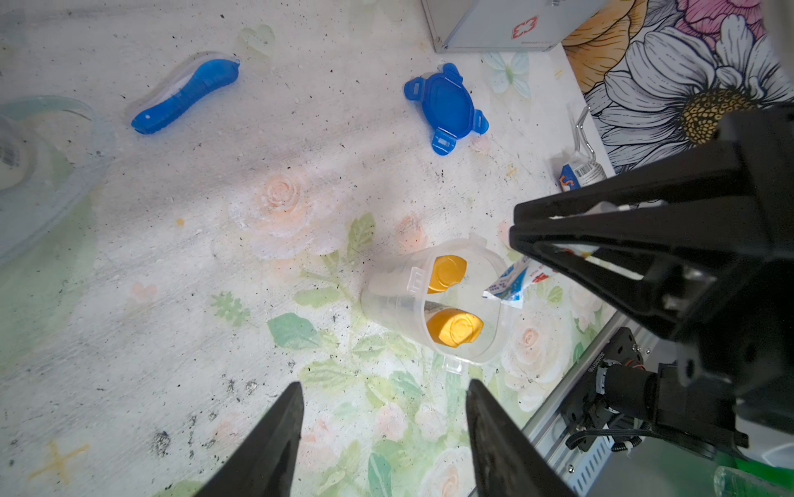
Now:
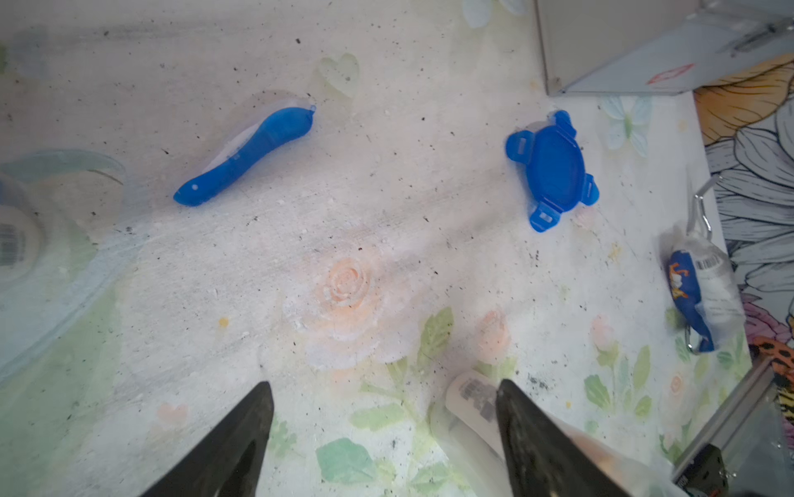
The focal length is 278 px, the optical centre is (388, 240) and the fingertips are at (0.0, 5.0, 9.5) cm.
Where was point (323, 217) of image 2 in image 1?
[256, 144]
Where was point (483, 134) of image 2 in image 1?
[384, 82]
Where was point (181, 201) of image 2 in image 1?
[138, 129]
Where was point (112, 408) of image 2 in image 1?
[95, 285]
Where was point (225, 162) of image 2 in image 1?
[170, 98]
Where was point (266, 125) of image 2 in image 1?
[200, 72]
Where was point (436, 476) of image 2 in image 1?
[374, 345]
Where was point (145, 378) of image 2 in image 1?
[120, 263]
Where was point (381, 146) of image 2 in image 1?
[298, 91]
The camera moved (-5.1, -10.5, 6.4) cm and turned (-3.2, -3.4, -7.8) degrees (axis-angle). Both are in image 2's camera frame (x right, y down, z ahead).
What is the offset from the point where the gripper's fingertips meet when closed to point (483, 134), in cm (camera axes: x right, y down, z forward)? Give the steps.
In image 1: (384, 82)
Lens distortion: small, but non-square pixels can throw off triangulation
Depth by eye ≈ 27.2 cm
Right of the camera ≈ 9.3 cm
Down from the camera ≈ -9.7 cm
From the fingertips = (right, down, depth) − fingertips = (9.3, -9.7, 27.2) − (0.0, 5.0, 9.5) = (9.3, -14.7, 17.7) cm
Is that point where the fingertips would close? no
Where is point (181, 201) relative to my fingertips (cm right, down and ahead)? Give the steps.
In image 1: (138, 129)
Lens distortion: small
Corrected for the turn = (138, 129) rotated by (3.2, 3.4, 7.8) degrees = (178, 85)
Disparity in y = 85 − 201 = -116 px
Pixels from centre = 85 − 240 = -155 px
Depth = (focal length × move down − pixels from centre × move ahead) / disparity = (278 × (-10.5) − (-155) × 6.4) / (-116) = (-2919 − (-992)) / (-116) = -1927 / (-116) = 16.6 cm
Right of the camera = (x − centre x) × depth / focal length = (181 − 388) × 16.6 / 278 = -12.4 cm
Down from the camera = (y − centre y) × depth / focal length = (201 − 240) × 16.6 / 278 = -2.3 cm
From the fingertips = (right, down, depth) − fingertips = (-12.4, -2.3, 16.6) − (0.0, 5.0, 9.5) = (-12.4, -7.3, 7.1) cm
Is that point where the fingertips would close? no
